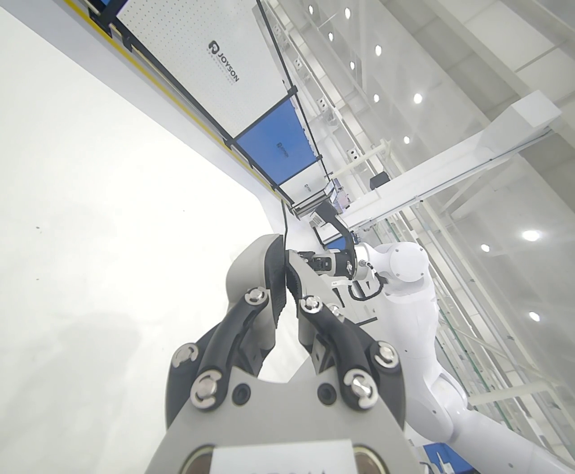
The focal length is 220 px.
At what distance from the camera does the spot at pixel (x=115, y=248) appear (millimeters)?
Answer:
234 mm
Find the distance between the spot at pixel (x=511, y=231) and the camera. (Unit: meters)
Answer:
3.047 m
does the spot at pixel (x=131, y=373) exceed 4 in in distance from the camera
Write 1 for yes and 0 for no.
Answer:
1
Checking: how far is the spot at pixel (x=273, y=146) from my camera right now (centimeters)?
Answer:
271.5 cm
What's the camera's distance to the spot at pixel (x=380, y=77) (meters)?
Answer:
3.968 m
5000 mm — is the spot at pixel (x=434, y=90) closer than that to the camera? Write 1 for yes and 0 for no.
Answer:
1
